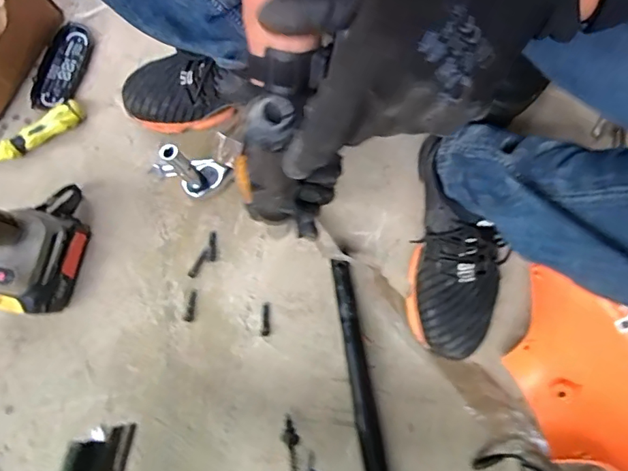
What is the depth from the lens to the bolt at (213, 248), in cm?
58.4
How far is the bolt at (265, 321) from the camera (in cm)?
56.5
